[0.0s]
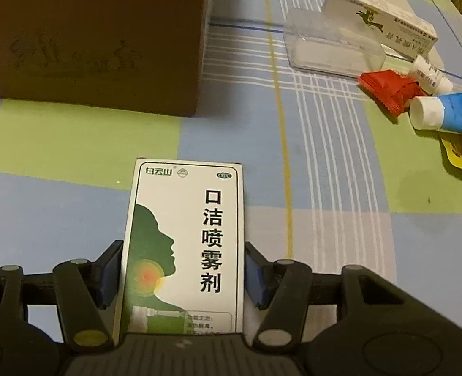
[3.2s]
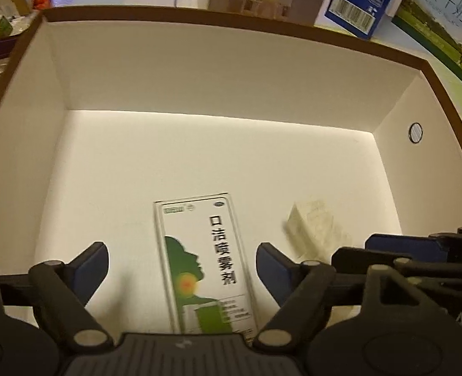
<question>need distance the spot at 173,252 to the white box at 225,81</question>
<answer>0.148 m</answer>
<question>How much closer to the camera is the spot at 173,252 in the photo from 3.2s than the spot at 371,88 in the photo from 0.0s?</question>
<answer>0.034 m</answer>
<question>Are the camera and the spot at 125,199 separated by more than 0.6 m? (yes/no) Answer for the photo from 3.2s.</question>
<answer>No</answer>
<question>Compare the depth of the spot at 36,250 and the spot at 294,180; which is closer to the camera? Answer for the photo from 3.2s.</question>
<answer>The spot at 36,250</answer>
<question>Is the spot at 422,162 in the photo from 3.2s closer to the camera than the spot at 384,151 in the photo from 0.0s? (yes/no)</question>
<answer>No</answer>
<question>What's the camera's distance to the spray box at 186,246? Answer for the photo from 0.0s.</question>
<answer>0.133 m</answer>
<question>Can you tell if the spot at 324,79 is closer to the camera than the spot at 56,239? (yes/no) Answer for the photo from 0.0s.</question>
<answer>No</answer>
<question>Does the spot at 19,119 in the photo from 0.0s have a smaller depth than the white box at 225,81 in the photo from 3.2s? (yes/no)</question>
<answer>Yes</answer>
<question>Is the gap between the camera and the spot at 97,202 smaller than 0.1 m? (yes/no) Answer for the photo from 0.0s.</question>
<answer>No</answer>
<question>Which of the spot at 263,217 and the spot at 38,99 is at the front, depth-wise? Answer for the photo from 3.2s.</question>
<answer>The spot at 38,99</answer>
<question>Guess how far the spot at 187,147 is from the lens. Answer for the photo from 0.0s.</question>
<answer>0.197 m</answer>
